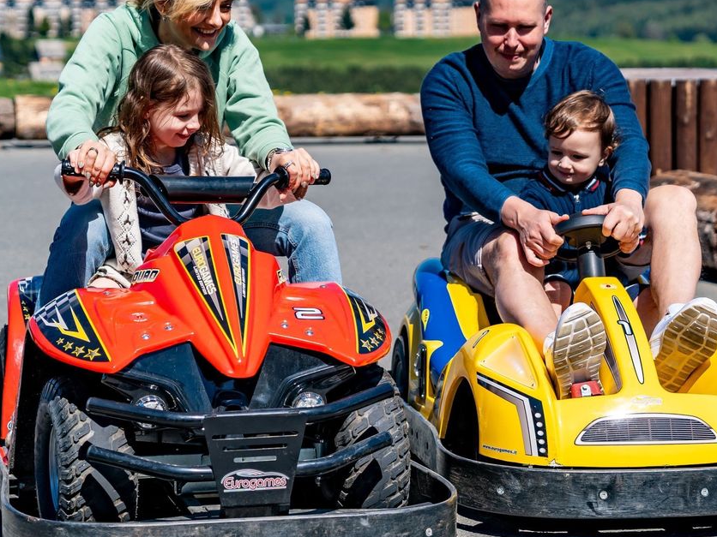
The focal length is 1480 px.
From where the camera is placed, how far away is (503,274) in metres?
4.68

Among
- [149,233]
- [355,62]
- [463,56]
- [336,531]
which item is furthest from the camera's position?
[355,62]

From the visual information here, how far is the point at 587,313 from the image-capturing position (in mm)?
4060

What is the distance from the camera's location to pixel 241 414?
3.54 meters

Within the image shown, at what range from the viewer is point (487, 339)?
4.40 m

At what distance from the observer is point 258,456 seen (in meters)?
3.57

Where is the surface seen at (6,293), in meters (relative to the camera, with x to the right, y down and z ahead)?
(-1.92, 0.14, 8.09)

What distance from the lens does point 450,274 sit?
17.0 ft

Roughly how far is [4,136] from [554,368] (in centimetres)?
1330

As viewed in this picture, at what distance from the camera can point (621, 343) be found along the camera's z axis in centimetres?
417

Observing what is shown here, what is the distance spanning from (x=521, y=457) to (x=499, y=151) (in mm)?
1364

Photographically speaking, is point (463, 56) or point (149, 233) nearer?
point (149, 233)

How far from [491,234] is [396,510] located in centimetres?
143

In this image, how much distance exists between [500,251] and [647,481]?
1009 mm

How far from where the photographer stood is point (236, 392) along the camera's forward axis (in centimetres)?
374

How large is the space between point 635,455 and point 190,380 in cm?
126

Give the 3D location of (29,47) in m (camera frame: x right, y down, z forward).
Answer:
(-14.49, -9.75, 64.98)

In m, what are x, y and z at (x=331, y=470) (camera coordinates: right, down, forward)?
(-0.07, 0.50, 3.67)

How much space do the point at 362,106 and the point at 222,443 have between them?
14.0 meters

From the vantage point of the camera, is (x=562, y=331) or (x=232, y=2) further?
(x=232, y=2)

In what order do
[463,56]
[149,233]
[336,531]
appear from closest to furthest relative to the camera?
[336,531] < [149,233] < [463,56]

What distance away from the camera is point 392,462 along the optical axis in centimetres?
382

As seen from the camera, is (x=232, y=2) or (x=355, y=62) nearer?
(x=232, y=2)
